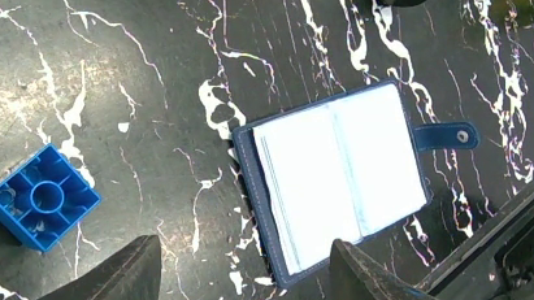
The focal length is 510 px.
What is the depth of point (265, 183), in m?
0.312
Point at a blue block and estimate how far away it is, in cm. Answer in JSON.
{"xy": [44, 196], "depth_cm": 21.1}
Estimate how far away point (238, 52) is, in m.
0.313
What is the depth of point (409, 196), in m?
0.380
